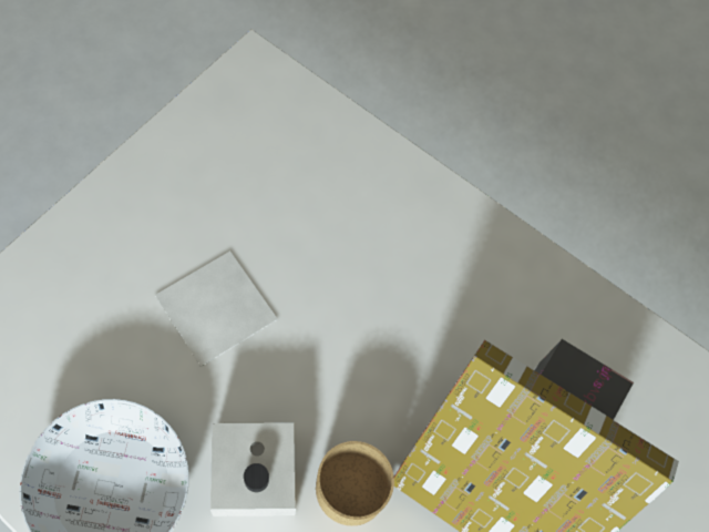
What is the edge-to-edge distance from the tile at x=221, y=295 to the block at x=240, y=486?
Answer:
Around 6.1 cm
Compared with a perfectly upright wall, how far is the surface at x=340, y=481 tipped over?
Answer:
Around 90 degrees
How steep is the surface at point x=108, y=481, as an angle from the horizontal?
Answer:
Around 0 degrees
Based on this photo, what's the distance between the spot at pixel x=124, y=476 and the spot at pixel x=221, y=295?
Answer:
Around 18.3 cm
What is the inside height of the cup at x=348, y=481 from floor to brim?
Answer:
Around 3.9 cm
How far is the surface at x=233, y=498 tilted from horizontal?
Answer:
Around 0 degrees
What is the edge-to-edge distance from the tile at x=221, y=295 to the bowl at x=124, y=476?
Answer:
Around 6.6 cm
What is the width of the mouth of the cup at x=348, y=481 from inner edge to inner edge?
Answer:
Around 5.7 cm
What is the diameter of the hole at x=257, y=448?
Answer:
Around 1.2 cm
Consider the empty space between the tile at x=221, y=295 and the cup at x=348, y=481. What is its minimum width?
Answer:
Around 13.1 cm
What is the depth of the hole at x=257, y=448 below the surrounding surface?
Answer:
Around 0.9 cm
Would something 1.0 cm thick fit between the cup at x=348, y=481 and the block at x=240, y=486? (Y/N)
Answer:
Y
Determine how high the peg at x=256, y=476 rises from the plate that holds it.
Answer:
Around 1.5 cm
